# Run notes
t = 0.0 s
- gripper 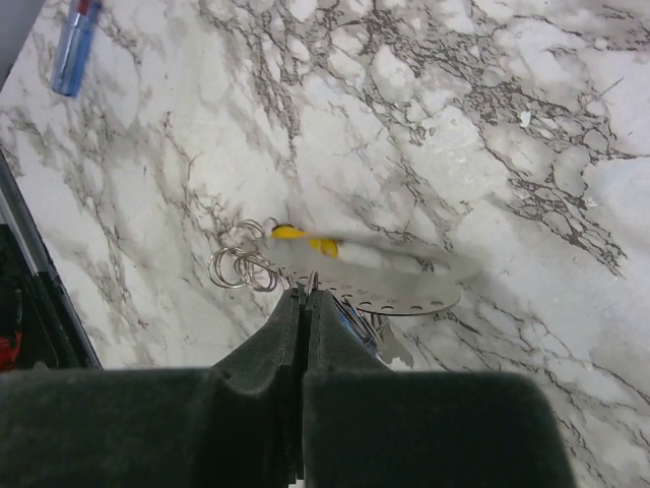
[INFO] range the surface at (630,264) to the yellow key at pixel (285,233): 0.20 m
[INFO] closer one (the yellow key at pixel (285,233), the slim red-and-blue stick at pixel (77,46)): the yellow key
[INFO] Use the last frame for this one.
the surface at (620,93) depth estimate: 0.19 m
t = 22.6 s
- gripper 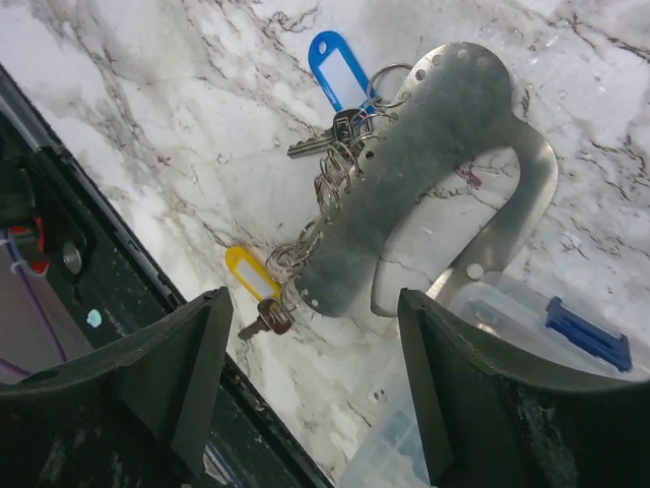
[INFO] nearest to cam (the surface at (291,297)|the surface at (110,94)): the surface at (291,297)
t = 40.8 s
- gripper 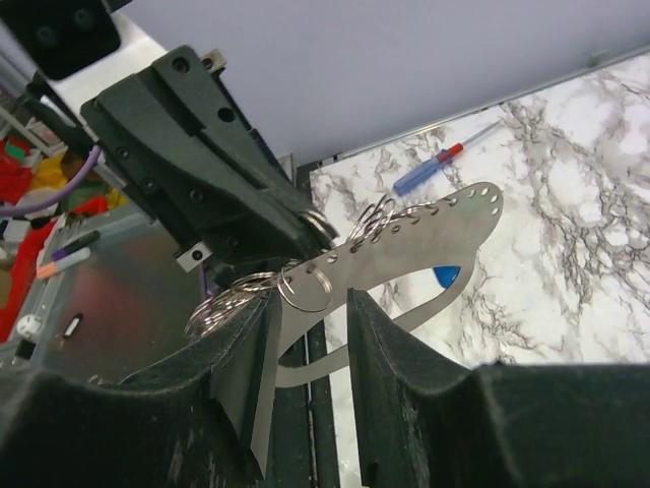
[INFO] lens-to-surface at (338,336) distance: 0.50 m
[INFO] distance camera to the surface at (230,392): 0.09 m
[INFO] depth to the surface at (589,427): 0.03 m
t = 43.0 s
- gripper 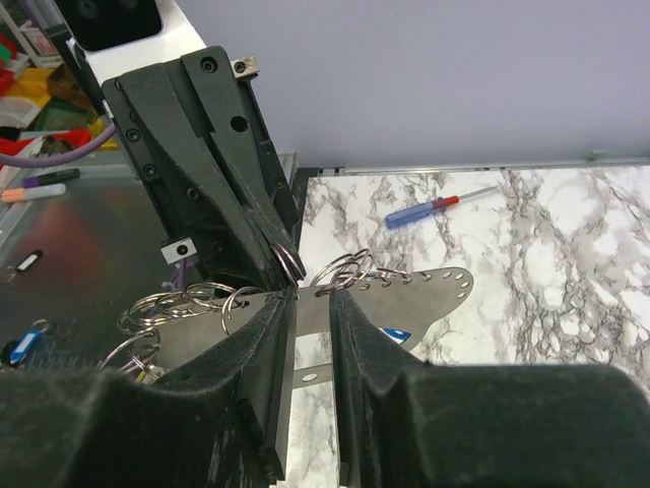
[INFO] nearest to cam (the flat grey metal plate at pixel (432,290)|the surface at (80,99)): the flat grey metal plate at pixel (432,290)
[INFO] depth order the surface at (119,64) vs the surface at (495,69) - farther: the surface at (495,69)
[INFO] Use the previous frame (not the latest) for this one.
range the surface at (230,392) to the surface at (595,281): 0.46 m
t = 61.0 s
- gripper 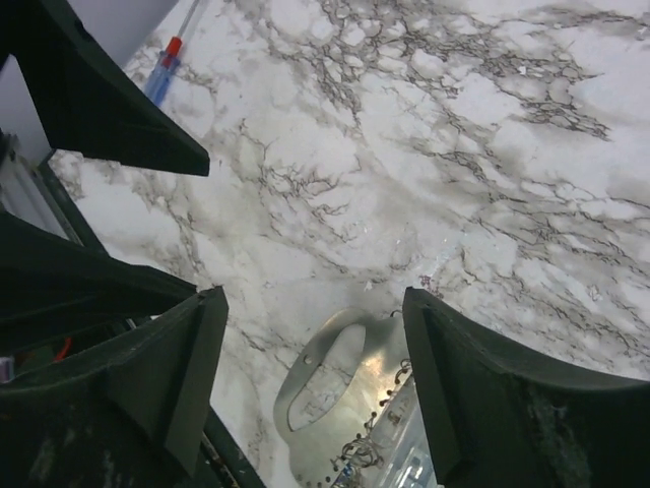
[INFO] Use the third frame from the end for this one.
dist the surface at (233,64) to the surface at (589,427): 0.67 m
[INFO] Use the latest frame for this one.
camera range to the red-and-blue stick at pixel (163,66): 0.50 m
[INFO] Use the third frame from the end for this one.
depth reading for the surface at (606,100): 0.57 m
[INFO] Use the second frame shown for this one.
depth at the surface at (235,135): 0.24 m
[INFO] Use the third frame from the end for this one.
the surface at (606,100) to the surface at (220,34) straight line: 0.57 m
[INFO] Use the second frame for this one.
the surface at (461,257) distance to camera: 0.19 m
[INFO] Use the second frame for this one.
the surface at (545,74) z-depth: 0.15 m
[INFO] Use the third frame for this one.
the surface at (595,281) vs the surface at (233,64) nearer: the surface at (595,281)
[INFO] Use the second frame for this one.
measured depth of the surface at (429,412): 0.10 m
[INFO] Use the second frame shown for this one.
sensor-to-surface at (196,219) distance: 0.28 m
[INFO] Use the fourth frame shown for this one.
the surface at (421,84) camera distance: 0.63 m
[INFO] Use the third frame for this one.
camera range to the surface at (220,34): 0.57 m
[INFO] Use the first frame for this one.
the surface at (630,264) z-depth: 0.19 m
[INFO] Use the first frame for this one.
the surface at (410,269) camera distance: 0.24 m
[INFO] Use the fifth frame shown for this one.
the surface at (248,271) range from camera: 0.38 m
